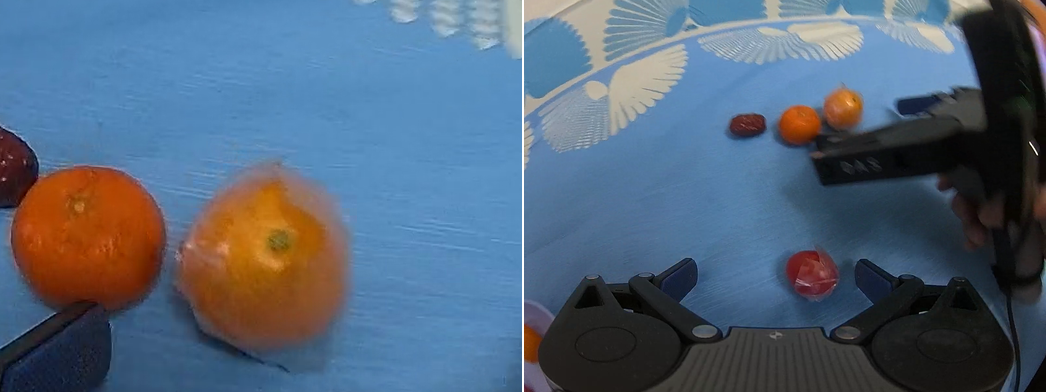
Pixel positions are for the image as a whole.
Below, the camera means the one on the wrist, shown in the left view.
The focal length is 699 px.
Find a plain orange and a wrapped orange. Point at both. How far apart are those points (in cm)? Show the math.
Plain orange: pixel (89, 236), depth: about 14.9 cm
Wrapped orange: pixel (266, 257), depth: about 13.7 cm
Difference across the image: about 4.2 cm
Depth difference = 14.9 - 13.7 = 1.2 cm
Distance = sqrt(difference across the image^2 + depth difference^2) = sqrt(4.2^2 + 1.2^2) = 4.4 cm
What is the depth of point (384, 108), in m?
0.21
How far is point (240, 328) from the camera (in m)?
0.14
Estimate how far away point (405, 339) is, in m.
0.16
